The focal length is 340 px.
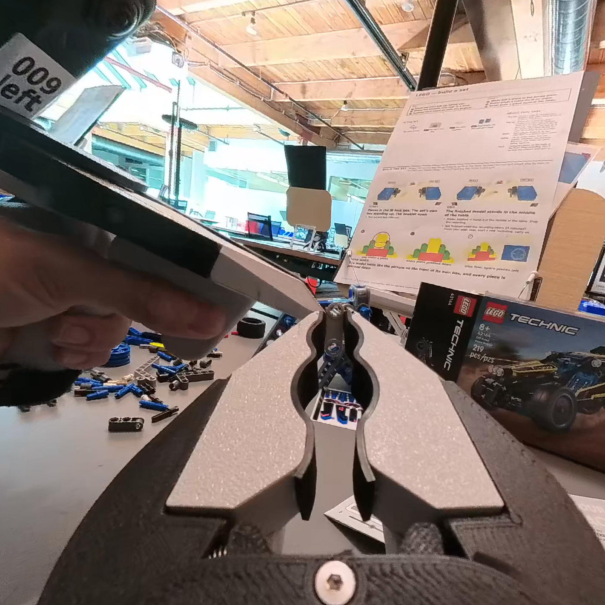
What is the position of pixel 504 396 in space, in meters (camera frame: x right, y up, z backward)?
(0.215, -0.102, -0.333)

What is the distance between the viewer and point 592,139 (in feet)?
16.139

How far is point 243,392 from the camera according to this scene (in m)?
0.089

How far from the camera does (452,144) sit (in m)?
0.587

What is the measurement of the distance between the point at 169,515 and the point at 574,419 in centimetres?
38.5

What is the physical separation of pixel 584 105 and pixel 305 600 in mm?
716

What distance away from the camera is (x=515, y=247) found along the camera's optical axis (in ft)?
1.482

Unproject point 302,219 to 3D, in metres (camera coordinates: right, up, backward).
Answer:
(0.023, 0.489, -2.273)

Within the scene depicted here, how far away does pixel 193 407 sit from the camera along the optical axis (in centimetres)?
8.5

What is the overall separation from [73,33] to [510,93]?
66.7 cm

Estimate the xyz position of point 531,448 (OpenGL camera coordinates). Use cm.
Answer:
(24.3, -15.6, -32.1)

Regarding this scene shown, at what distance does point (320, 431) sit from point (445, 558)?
268 millimetres

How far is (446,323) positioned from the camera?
0.366 metres

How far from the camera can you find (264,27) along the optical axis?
5246mm

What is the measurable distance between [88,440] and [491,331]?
14.47 inches

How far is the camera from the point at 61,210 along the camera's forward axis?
0.131m

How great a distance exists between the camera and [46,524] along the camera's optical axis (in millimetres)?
179
